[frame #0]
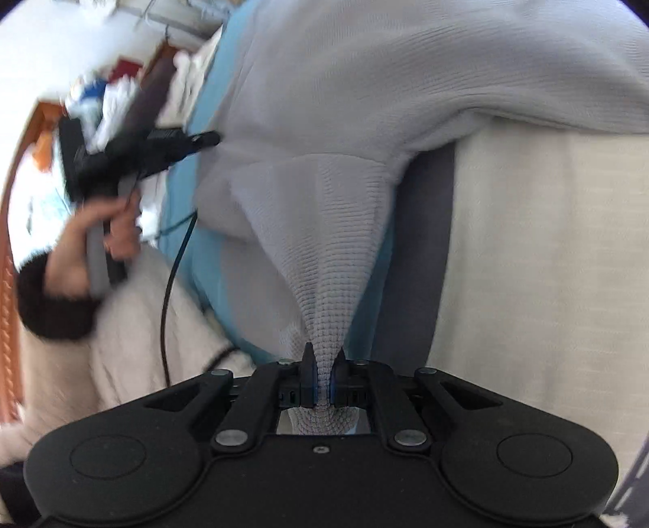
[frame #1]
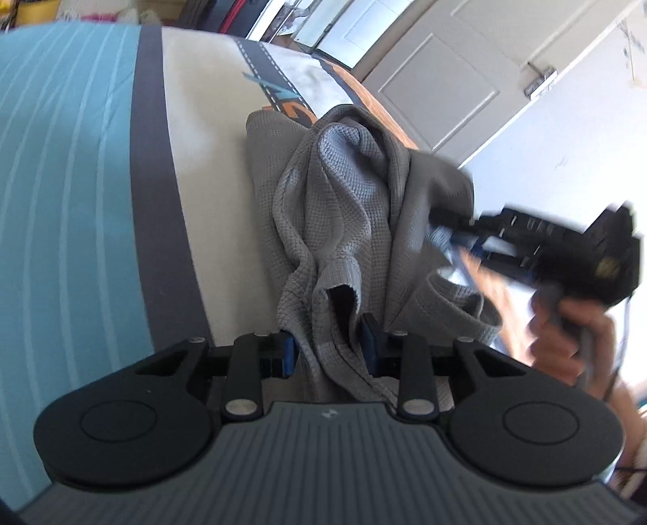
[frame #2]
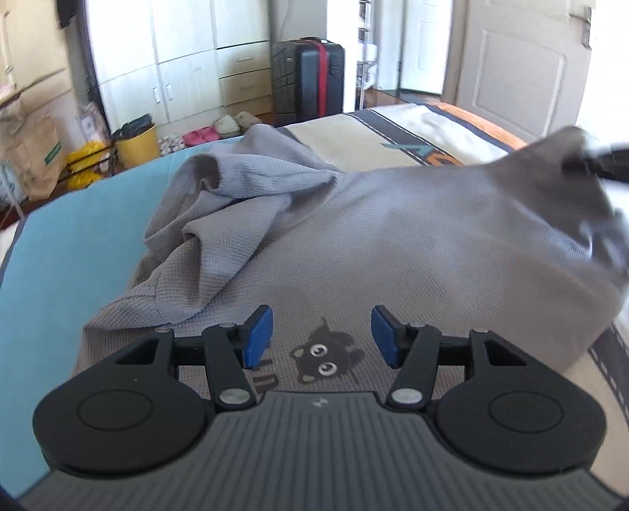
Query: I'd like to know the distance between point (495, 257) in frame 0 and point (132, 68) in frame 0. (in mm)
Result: 1753
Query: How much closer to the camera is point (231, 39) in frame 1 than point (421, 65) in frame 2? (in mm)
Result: 1642
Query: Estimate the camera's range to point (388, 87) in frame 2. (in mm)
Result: 2180
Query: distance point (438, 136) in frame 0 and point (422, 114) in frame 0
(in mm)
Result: 14
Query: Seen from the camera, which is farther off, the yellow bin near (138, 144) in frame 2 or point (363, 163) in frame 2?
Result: yellow bin near (138, 144) in frame 2
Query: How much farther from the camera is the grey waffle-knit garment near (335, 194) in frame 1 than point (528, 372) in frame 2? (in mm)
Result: 118
